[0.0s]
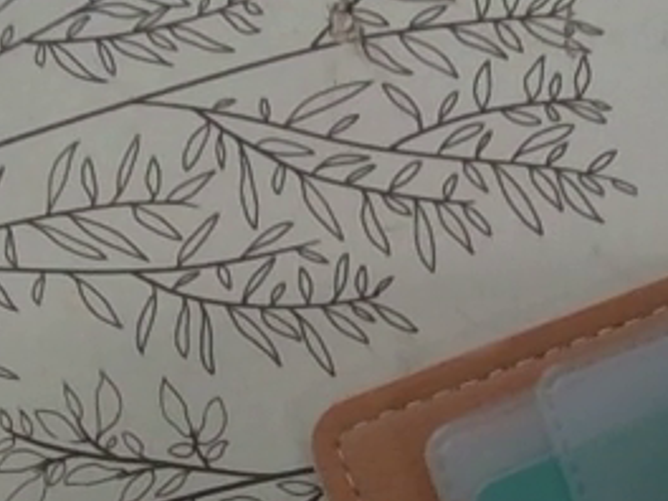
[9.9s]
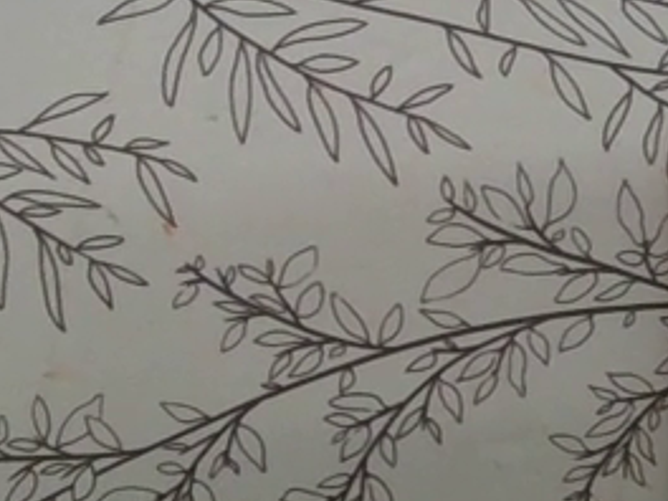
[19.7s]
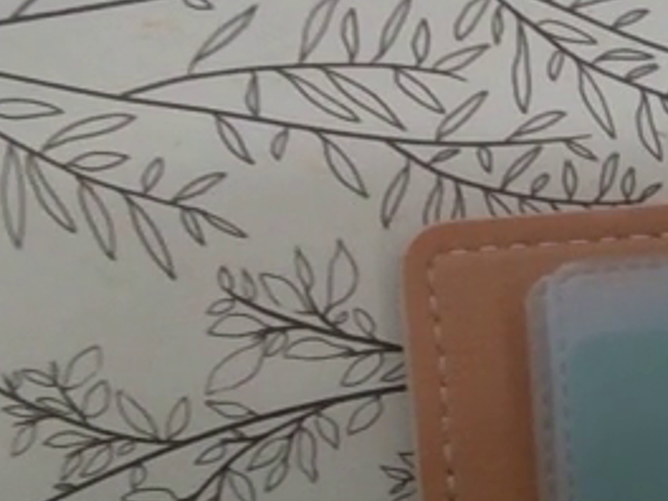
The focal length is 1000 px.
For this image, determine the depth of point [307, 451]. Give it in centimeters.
10.3
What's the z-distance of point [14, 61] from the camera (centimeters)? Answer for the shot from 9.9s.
10.3
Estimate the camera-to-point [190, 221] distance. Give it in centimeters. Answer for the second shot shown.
10.3
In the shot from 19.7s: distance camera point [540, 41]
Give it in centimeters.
10.4
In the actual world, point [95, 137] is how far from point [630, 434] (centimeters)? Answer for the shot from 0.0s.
6.6
